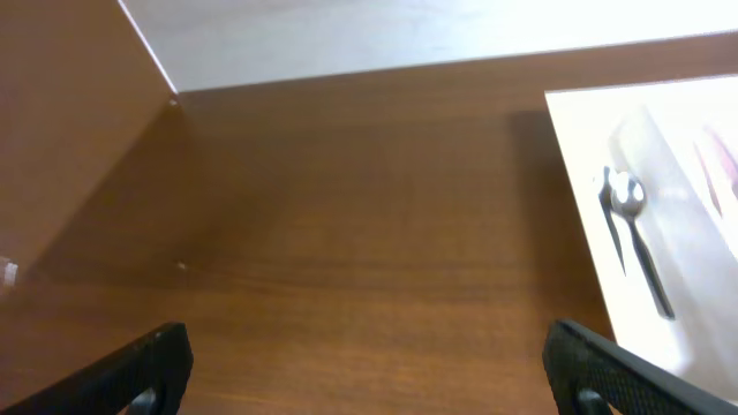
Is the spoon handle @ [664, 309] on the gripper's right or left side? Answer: Right
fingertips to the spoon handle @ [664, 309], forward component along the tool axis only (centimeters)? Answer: About 15.5 cm
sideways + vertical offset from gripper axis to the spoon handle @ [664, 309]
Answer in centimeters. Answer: 23.1 cm right / 12.6 cm down
